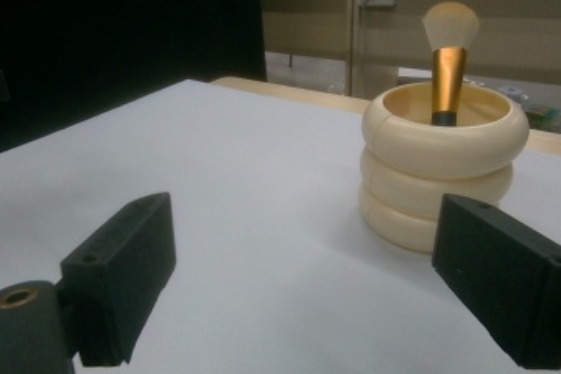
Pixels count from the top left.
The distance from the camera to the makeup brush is 232 millimeters.
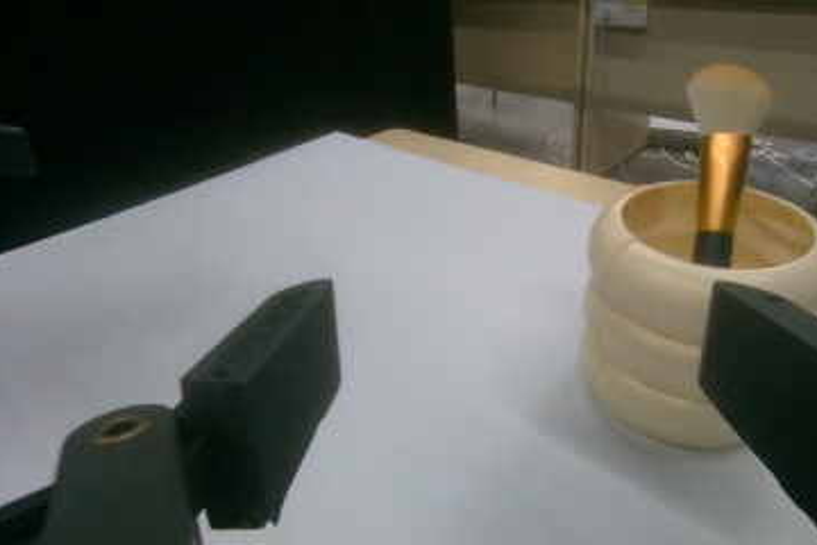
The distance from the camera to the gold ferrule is 223 millimeters.
